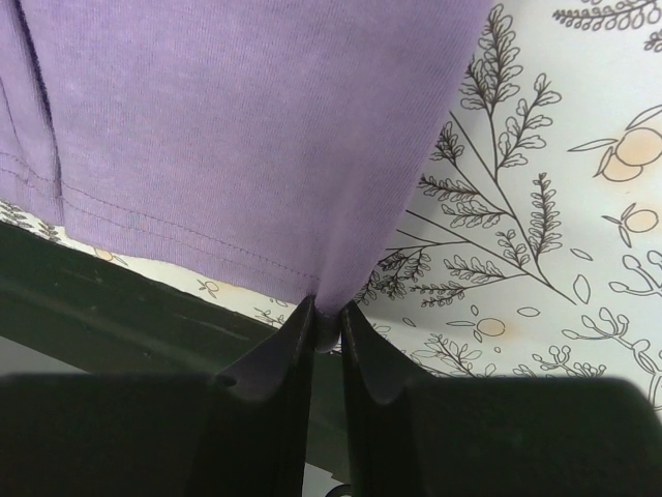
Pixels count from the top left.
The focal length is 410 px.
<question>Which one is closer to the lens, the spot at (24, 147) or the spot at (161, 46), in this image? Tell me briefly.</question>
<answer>It's the spot at (161, 46).</answer>
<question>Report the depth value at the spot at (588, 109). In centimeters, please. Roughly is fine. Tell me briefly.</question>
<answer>The spot at (588, 109) sits about 9 centimetres away.</answer>
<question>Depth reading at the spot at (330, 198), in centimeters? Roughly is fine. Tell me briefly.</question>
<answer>I'd estimate 12 centimetres.</answer>
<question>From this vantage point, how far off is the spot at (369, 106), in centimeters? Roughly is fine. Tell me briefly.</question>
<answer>It's 10 centimetres away.</answer>
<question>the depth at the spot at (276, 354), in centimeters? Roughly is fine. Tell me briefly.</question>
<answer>Approximately 9 centimetres.</answer>
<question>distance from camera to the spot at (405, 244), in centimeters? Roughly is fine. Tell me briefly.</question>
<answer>About 13 centimetres.</answer>
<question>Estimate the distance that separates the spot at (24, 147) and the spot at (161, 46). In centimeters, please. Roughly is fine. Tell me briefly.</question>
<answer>About 7 centimetres, straight-line.</answer>
